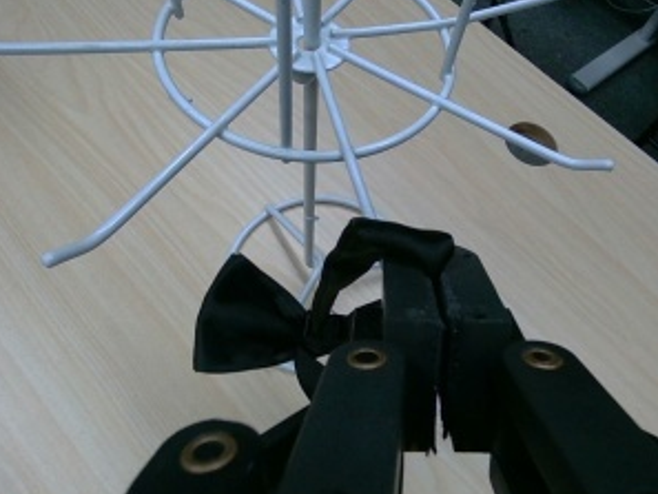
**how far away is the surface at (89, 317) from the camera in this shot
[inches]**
12.9 in

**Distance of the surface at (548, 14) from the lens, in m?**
1.448 m

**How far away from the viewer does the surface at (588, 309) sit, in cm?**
34.5 cm

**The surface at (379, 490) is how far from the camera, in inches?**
1.9 in

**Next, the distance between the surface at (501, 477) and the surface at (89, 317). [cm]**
31.3 cm

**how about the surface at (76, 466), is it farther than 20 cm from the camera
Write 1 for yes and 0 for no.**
1

